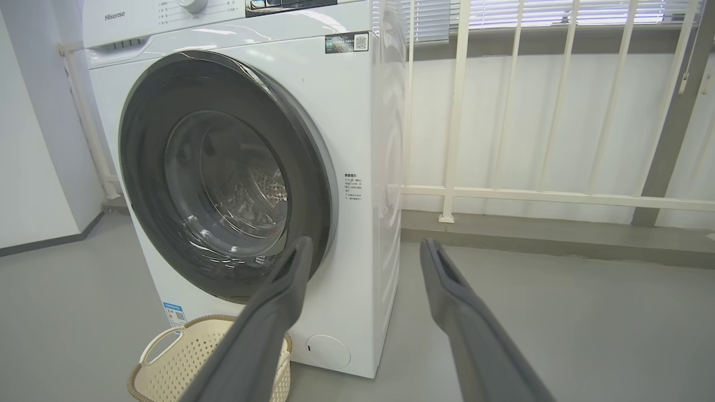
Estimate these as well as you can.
Next: the spot at pixel x=100, y=312 or the spot at pixel x=551, y=184, which is closer to the camera?

The spot at pixel x=100, y=312 is nearer.

Next: the spot at pixel x=79, y=114 or the spot at pixel x=160, y=91, which is closer to the camera?

The spot at pixel x=160, y=91 is nearer.

Next: the spot at pixel x=143, y=158 or the spot at pixel x=90, y=258, which is closer to the camera?

The spot at pixel x=143, y=158 is nearer.

Can you estimate how far the spot at pixel x=421, y=126 is from the spot at pixel x=79, y=114? (Unit: cm)

About 180.8 cm apart.

